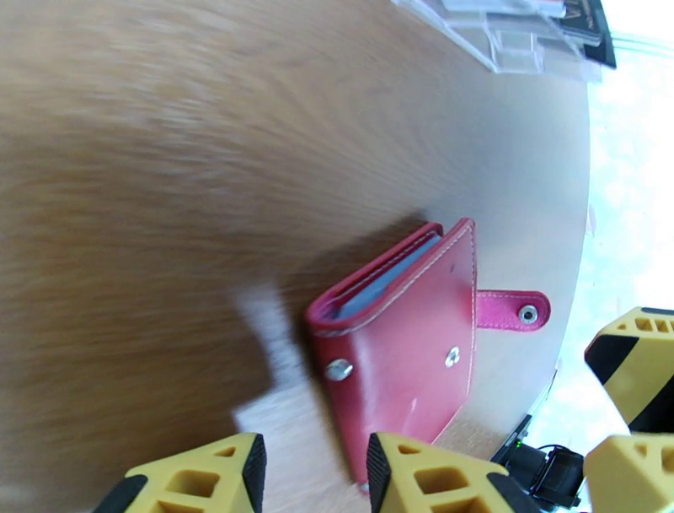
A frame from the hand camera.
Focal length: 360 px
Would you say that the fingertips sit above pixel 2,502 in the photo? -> yes
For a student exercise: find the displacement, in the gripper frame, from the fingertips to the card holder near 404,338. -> right: 2.4 cm, up: 1.3 cm, forward: 2.9 cm
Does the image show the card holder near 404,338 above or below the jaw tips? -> above
